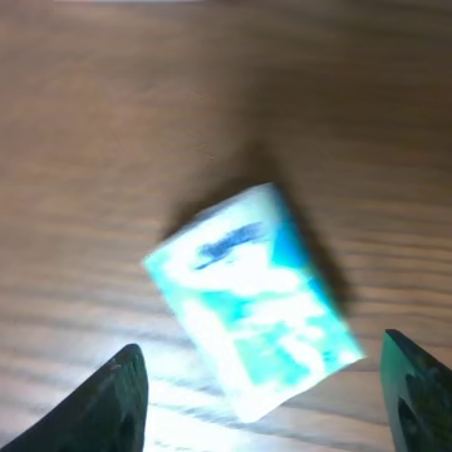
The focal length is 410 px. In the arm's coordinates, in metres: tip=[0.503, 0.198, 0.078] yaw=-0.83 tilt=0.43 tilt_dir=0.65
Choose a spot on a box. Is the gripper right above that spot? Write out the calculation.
Box: pixel (255, 301)
Spot straight below the gripper: (245, 325)
Error right in the image: about 0.002 m
Error up in the image: about 0.009 m
Image right, in the arm's axes = (cos(yaw), sin(yaw)) = (cos(-0.83), sin(-0.83)) = (0.675, -0.738)
Image up, in the arm's axes = (-sin(yaw), cos(yaw)) = (0.738, 0.675)
Move = error right * image right + error up * image up = 0.002 * (0.675, -0.738) + 0.009 * (0.738, 0.675) = (0.008, 0.005) m
Target = tip + move = (0.503, 0.198) + (0.008, 0.005) = (0.511, 0.203) m
Length of the move = sqrt(0.008^2 + 0.005^2) = 0.009 m
Lined up (within 0.02 m)? 0.009 < 0.02, so yes
